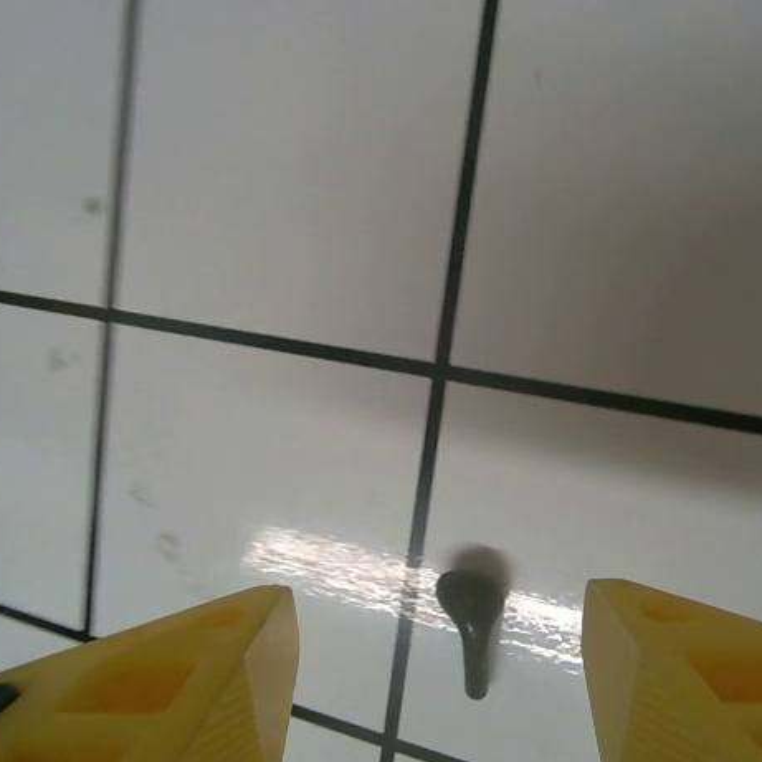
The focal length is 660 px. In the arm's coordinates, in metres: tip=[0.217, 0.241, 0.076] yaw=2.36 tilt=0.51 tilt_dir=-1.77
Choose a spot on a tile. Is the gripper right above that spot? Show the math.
Tile: pixel (690, 189)
Going straight down, the gripper lands at: (519, 506)
Error right in the image: about 0.038 m
Error up in the image: about 0.071 m
Image right, in the arm's axes = (cos(yaw), sin(yaw)) = (cos(2.36), sin(2.36)) = (-0.710, 0.704)
Image up, in the arm's axes = (-sin(yaw), cos(yaw)) = (-0.704, -0.710)
Move = error right * image right + error up * image up = 0.038 * (-0.710, 0.704) + 0.071 * (-0.704, -0.710) = (-0.077, -0.024) m
Target = tip + move = (0.217, 0.241) + (-0.077, -0.024) = (0.140, 0.217) m
Length of the move = sqrt((-0.077)^2 + (-0.024)^2) = 0.081 m
Lined up (within 0.02 m)? 0.081 >= 0.02, so no
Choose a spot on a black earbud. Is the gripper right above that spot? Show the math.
Black earbud: pixel (470, 607)
Going straight down, the gripper lands at: (519, 506)
Error right in the image: about -0.011 m
Error up in the image: about -0.023 m
Image right, in the arm's axes = (cos(yaw), sin(yaw)) = (cos(2.36), sin(2.36)) = (-0.710, 0.704)
Image up, in the arm's axes = (-sin(yaw), cos(yaw)) = (-0.704, -0.710)
Move = error right * image right + error up * image up = -0.011 * (-0.710, 0.704) + (-0.023) * (-0.704, -0.710) = (0.024, 0.009) m
Target = tip + move = (0.217, 0.241) + (0.024, 0.009) = (0.241, 0.250) m
Length of the move = sqrt(0.024^2 + 0.009^2) = 0.026 m
Lined up (within 0.02 m)? 0.026 >= 0.02, so no
